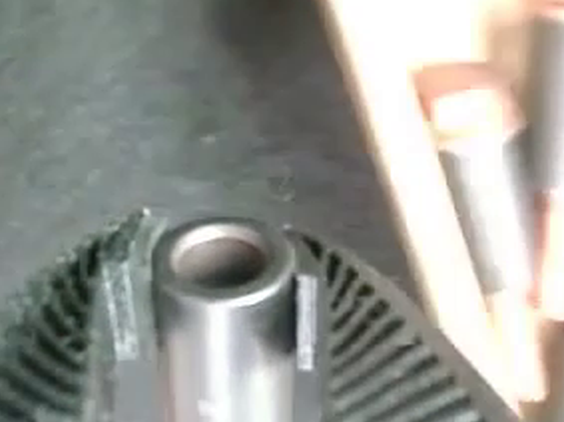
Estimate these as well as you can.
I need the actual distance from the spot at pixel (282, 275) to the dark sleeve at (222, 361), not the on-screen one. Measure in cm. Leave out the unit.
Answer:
1.3
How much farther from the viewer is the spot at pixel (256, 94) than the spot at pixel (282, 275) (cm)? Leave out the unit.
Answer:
7.2
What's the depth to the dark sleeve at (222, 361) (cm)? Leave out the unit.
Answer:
11.8
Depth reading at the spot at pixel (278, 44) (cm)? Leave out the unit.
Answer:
18.6
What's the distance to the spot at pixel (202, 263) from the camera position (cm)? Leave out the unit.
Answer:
12.2
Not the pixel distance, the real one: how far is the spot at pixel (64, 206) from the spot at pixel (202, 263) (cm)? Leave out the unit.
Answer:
7.9
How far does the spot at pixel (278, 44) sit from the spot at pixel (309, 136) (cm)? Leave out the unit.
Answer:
2.2
